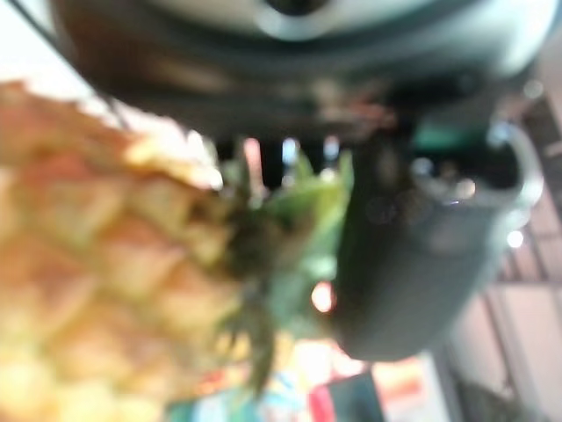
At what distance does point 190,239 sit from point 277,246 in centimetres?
2.7

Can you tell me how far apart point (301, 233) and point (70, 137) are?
2.70 inches

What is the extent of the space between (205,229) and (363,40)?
0.060 m

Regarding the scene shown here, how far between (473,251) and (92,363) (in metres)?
0.086

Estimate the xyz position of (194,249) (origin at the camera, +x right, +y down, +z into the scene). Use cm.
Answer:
(-2.8, 0.8, 7.5)

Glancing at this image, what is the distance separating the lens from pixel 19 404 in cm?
5.4

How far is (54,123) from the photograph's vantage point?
6.8cm

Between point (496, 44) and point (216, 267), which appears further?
point (216, 267)

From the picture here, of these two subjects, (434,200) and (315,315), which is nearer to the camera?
(434,200)

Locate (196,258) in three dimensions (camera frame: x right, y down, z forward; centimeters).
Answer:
(-2.8, 1.1, 7.5)

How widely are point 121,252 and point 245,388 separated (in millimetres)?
54

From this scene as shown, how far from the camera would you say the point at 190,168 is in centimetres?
8.4

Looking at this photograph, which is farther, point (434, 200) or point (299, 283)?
point (299, 283)

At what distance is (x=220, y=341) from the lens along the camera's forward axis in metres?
0.078

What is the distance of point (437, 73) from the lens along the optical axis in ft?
0.161

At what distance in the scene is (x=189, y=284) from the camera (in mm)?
72

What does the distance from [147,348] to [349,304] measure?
54 mm

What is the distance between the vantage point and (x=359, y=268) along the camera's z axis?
0.068 m

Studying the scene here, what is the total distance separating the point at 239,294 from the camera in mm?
81

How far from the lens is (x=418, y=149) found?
0.056 meters

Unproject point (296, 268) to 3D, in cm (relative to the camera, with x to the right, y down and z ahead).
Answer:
(0.1, 1.6, 8.8)
